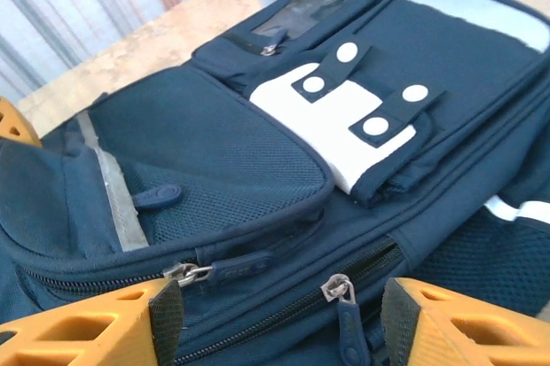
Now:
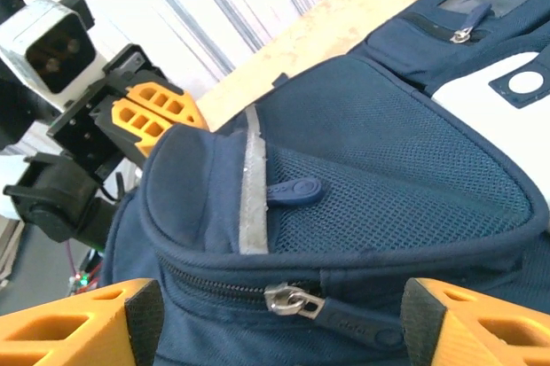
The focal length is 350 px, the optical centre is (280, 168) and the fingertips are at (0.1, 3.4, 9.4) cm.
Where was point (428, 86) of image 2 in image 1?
[246, 87]
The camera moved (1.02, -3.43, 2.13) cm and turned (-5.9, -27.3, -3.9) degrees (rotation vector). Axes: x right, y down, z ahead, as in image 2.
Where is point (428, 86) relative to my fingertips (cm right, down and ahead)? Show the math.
Same point in image 1: (246, 87)
Lens distortion: small
Corrected for the turn = (246, 87) rotated by (5.9, 27.3, 3.9) degrees = (429, 43)
Shift in y = 43 - 86 = -43 px
Pixels from centre = 43 - 168 = -125 px
Depth = (focal length * move down - pixels from centre * move ahead) / shift = (350 * (-3.43) - (-125) * 2.13) / (-43) = (-1200.5 - (-266.25)) / (-43) = -934.25 / (-43) = 21.7 cm
Right of the camera = (x - centre x) * depth / focal length = (428 - 280) * 21.7 / 350 = 9.2 cm
Down from the camera = (y - centre y) * depth / focal length = (86 - 168) * 21.7 / 350 = -5.1 cm
From the fingertips = (right, down, depth) - fingertips = (9.2, -5.1, 21.7) - (0.1, 3.4, 9.4) = (9.1, -8.5, 12.3) cm
Would closing now pinch that exact spot? no
